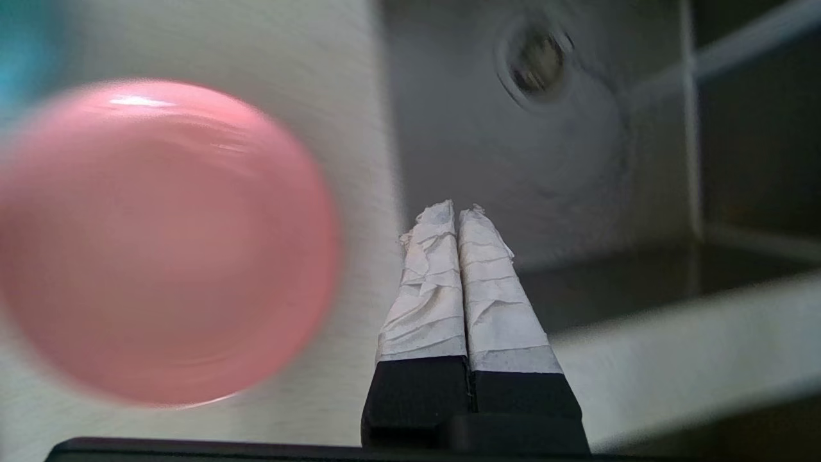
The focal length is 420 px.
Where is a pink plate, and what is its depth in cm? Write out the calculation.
Position in the image: (169, 228)
Edges: (169, 82), (169, 405)
Size in the image = 405 - 82 = 323 px
True size ≈ 19.3 cm
Distance from the camera = focal length × true size / size in the image = 420 × 19.3 / 323 = 25.1 cm
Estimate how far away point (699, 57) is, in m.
0.585
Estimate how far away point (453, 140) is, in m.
0.544
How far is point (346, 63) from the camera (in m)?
0.291
